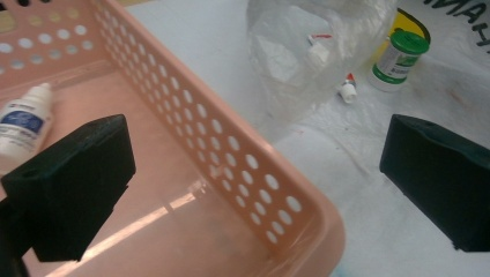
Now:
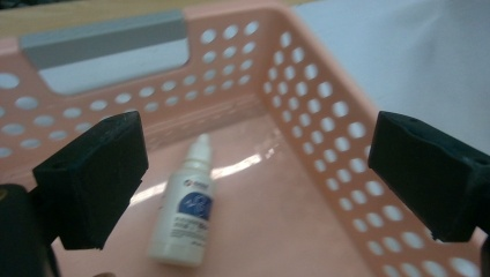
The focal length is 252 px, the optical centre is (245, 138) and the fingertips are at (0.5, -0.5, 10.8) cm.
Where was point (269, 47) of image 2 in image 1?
[96, 17]
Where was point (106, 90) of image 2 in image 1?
out of view
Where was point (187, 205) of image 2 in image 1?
[9, 118]
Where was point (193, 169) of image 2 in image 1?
[26, 100]
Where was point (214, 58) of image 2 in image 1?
[41, 22]
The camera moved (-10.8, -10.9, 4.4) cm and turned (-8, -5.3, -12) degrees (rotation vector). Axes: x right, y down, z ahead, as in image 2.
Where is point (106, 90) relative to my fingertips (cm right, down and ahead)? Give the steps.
Same point in image 1: out of view, so can't triangulate
Estimated depth ≈ 14.9 cm
Right of the camera = (x - centre x) * depth / focal length = (106 - 245) * 14.9 / 252 = -8.2 cm
Down from the camera = (y - centre y) * depth / focal length = (90 - 138) * 14.9 / 252 = -2.8 cm
From the fingertips = (right, down, depth) - fingertips = (-8.2, -2.8, 14.9) - (0.5, -0.5, 10.8) = (-8.7, -2.3, 4.1) cm
Would the fingertips close on that exact spot? no
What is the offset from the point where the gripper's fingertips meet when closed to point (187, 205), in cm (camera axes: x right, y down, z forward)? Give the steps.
Same point in image 1: (9, 118)
Lens distortion: small
Without the rotation = (9, 118) rotated by (8, 5.3, 12) degrees = (55, 40)
Parallax in y = 40 - 205 = -165 px
Pixels from centre = 40 - 138 = -98 px
Depth = (focal length * move down - pixels from centre * move ahead) / parallax = (252 * (-10.9) - (-98) * 4.4) / (-165) = (-2746.8 - (-431.2)) / (-165) = -2315.6 / (-165) = 14.0 cm
Right of the camera = (x - centre x) * depth / focal length = (187 - 245) * 14.0 / 252 = -3.2 cm
Down from the camera = (y - centre y) * depth / focal length = (205 - 138) * 14.0 / 252 = 3.7 cm
From the fingertips = (right, down, depth) - fingertips = (-3.2, 3.7, 14.0) - (0.5, -0.5, 10.8) = (-3.7, 4.2, 3.2) cm
Would the fingertips close on that exact spot? no
